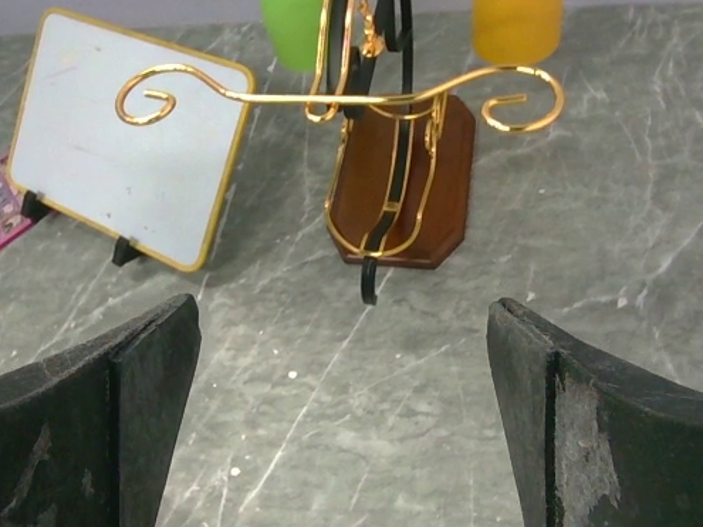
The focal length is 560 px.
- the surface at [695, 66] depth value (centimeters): 58.0
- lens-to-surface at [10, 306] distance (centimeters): 62.0
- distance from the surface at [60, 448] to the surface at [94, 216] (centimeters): 58.6
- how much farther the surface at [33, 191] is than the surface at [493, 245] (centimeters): 10.5
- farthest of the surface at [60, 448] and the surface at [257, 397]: surface at [257, 397]
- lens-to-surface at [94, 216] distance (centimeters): 60.9
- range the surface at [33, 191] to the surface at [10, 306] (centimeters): 13.1
